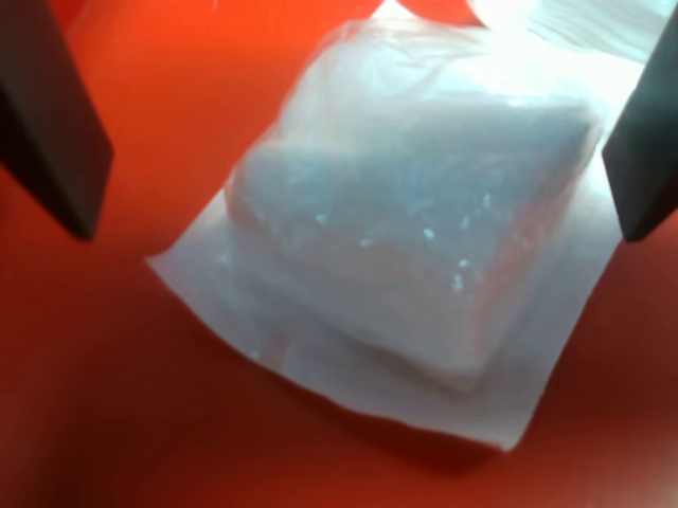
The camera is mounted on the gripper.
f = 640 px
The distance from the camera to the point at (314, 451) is 10.1 cm.
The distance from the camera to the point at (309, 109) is 11.0 cm.
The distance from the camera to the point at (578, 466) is 9.6 cm.
